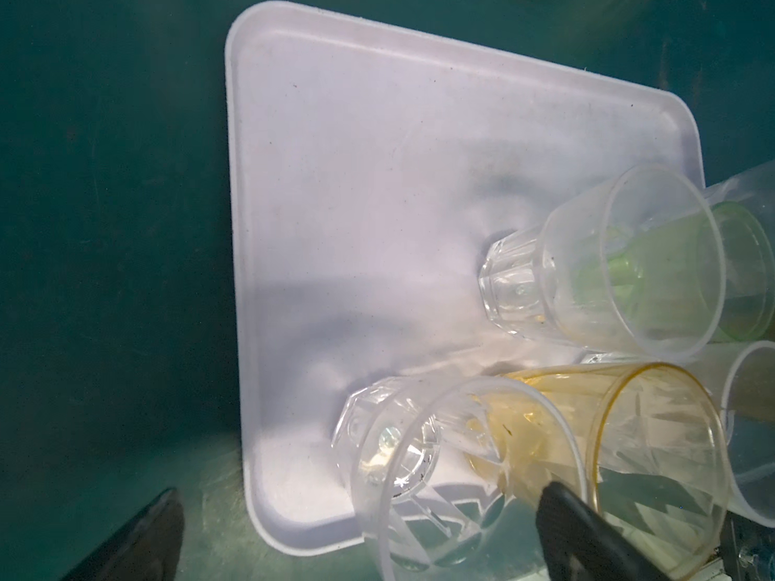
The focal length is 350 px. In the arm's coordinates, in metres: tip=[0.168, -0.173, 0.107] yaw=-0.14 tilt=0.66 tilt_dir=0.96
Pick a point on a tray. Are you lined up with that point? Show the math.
Tray: pixel (407, 144)
Spot straight below the gripper: (296, 421)
Offset right in the picture ≈ 0.066 m
Offset up in the picture ≈ 0.151 m
Picture right, in the arm's axes = (cos(yaw), sin(yaw)) = (cos(-0.14), sin(-0.14)) = (0.990, -0.140)
Picture up, in the arm's axes = (-sin(yaw), cos(yaw)) = (0.140, 0.990)
Move = offset right × picture right + offset up × picture up = 0.066 × (0.990, -0.140) + 0.151 × (0.140, 0.990) = (0.086, 0.140) m
Target = tip + move = (0.168, -0.173) + (0.086, 0.140) = (0.254, -0.033) m
Length of the move = √(0.086² + 0.140²) = 0.164 m
Lined up (within 0.02 m)? 0.164 ≥ 0.02, so no
